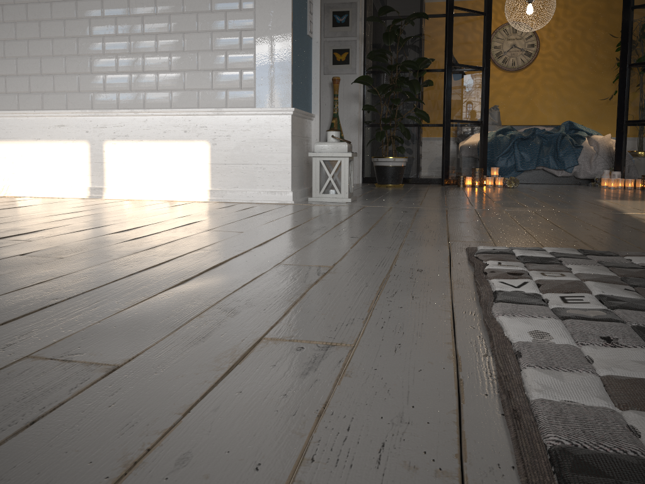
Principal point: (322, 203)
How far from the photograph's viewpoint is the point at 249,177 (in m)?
3.56

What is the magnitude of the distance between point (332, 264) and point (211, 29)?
7.97ft

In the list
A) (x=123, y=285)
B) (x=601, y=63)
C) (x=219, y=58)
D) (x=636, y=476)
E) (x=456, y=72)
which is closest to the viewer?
(x=636, y=476)

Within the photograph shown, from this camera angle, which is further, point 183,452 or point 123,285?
point 123,285

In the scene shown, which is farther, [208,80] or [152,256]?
[208,80]

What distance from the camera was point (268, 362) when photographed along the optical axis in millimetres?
828

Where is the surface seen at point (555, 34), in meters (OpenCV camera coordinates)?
(3.39, -2.47, 8.12)

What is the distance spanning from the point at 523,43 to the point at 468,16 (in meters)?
3.00

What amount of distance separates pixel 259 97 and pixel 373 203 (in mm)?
976

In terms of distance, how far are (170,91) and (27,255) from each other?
6.96 ft

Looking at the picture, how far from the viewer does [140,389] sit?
721mm

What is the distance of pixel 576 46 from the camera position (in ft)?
26.5

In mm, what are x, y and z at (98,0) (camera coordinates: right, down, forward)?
(-1469, -1335, 3656)

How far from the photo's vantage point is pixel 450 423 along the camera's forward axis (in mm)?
632

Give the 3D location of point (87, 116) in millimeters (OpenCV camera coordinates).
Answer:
(-1591, -588, 3769)

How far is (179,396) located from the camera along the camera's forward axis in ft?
2.31

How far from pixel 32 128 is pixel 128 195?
86cm

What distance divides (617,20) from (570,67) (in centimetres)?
88

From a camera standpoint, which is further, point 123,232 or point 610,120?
point 610,120

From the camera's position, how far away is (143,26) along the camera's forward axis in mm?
3602

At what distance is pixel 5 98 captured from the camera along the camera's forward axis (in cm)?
386

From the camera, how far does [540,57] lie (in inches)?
322

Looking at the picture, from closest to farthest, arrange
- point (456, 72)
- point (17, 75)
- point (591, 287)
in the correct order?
1. point (591, 287)
2. point (17, 75)
3. point (456, 72)
